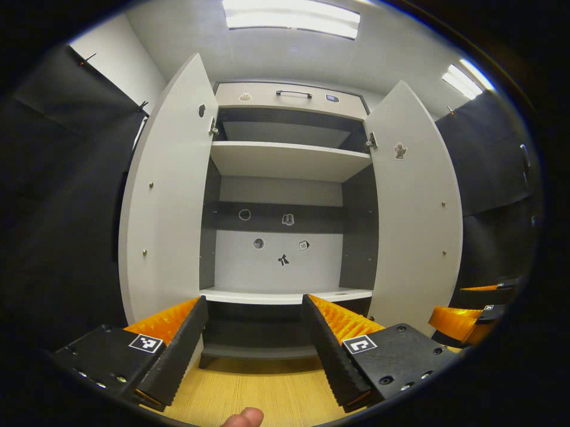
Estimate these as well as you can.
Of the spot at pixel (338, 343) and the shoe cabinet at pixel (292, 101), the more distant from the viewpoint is the shoe cabinet at pixel (292, 101).
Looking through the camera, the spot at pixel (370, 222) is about 49 centimetres away.
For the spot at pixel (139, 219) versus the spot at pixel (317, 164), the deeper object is the spot at pixel (317, 164).
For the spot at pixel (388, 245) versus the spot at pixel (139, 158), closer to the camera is the spot at pixel (139, 158).
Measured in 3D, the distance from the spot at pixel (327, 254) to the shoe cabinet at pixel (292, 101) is 59 centimetres.
